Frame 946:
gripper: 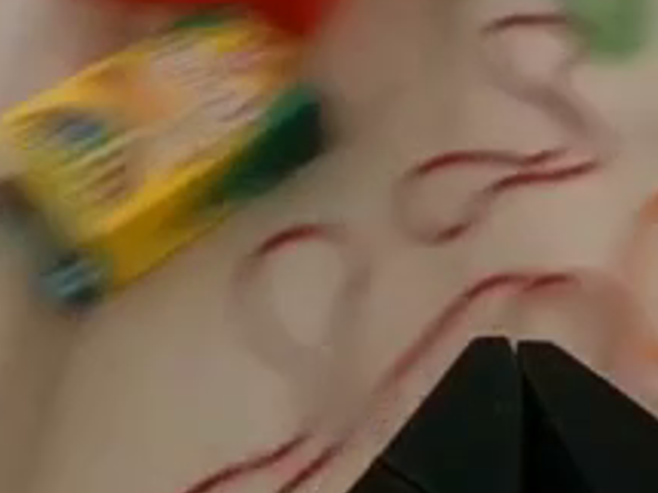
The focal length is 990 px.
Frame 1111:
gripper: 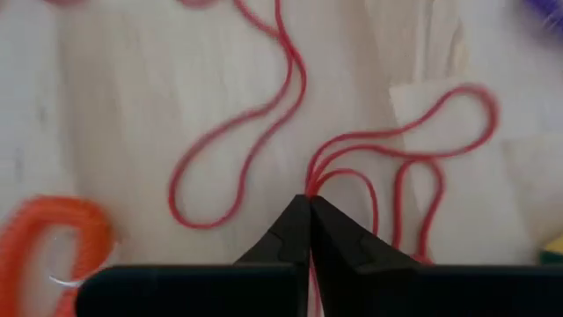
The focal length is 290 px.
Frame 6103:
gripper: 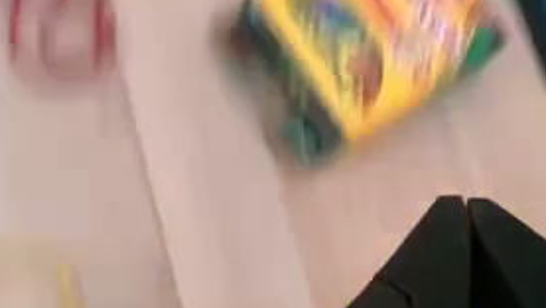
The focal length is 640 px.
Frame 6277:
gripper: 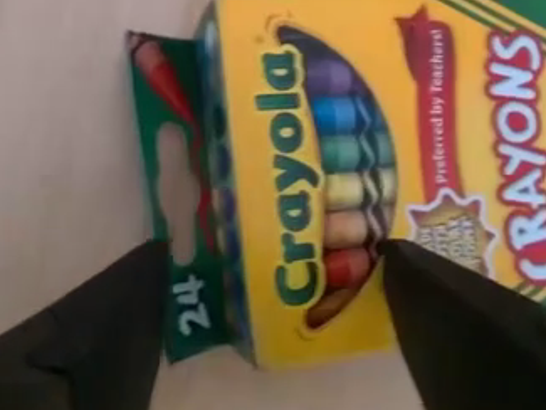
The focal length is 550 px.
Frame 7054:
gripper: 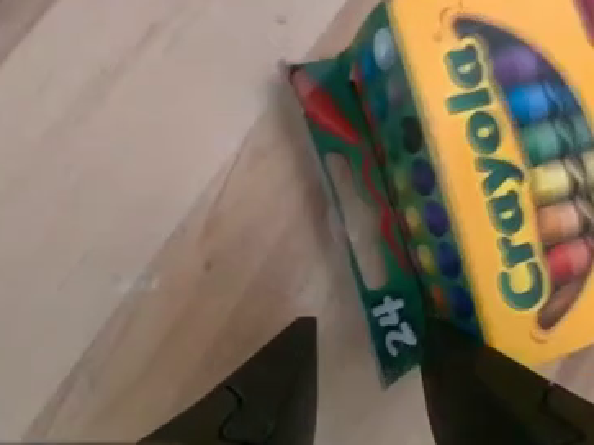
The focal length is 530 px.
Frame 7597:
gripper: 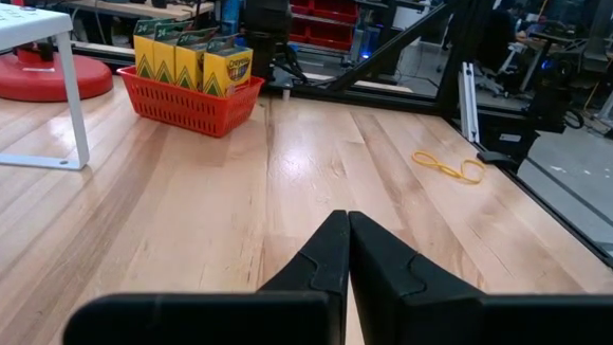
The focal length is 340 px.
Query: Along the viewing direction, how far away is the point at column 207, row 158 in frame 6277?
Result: 11.2 centimeters.
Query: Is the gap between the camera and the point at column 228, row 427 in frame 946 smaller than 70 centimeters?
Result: Yes.
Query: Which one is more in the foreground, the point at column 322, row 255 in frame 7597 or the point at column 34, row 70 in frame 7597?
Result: The point at column 322, row 255 in frame 7597.
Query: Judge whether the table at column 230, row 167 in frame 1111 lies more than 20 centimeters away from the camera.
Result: No.
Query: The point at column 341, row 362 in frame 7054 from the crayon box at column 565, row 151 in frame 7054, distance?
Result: 6.3 centimeters.
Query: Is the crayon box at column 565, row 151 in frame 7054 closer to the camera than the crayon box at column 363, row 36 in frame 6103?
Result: Yes.
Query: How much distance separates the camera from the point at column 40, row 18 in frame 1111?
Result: 12.7 centimeters.
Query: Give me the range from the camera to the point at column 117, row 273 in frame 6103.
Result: 23.5 centimeters.
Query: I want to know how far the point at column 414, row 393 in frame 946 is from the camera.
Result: 30.4 centimeters.
